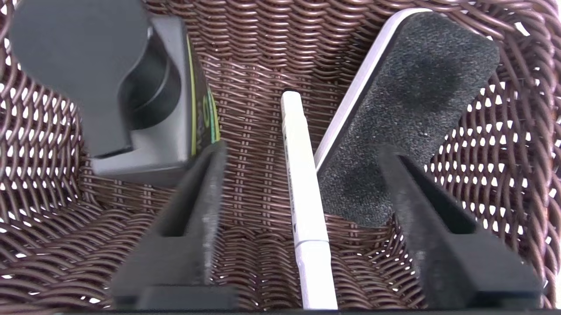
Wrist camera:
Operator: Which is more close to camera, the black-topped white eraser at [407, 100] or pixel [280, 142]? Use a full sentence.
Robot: Between the black-topped white eraser at [407, 100] and pixel [280, 142], the one that comes first in depth is the black-topped white eraser at [407, 100].
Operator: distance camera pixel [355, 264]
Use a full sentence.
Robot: Along the camera's viewing axis, pixel [355, 264] is 19.3 centimeters out.
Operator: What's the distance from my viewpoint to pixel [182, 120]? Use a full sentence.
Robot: From where the picture was taken, pixel [182, 120] is about 10.3 centimeters away.
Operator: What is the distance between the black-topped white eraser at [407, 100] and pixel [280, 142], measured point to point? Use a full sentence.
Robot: Measured point to point, the black-topped white eraser at [407, 100] and pixel [280, 142] are 9.8 centimeters apart.
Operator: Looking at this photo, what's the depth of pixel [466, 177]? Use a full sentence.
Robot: In this image, the depth of pixel [466, 177] is roughly 17.3 centimeters.
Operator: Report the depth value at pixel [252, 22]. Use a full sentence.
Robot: Pixel [252, 22] is at a depth of 18.6 centimeters.
